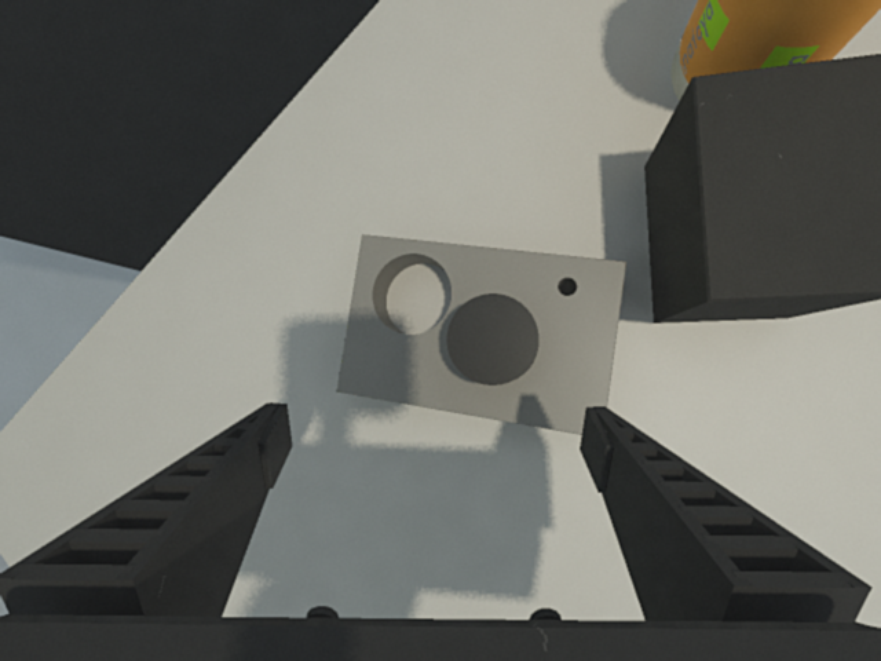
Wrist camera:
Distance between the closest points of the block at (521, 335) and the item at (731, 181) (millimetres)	15
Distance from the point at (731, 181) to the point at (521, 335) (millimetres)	90
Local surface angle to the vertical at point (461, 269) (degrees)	90
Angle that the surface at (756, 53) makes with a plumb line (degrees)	0
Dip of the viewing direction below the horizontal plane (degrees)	78
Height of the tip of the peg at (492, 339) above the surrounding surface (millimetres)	23
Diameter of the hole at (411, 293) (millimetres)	40
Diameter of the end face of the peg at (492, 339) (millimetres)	38
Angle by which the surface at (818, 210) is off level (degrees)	0
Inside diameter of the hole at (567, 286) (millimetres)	9
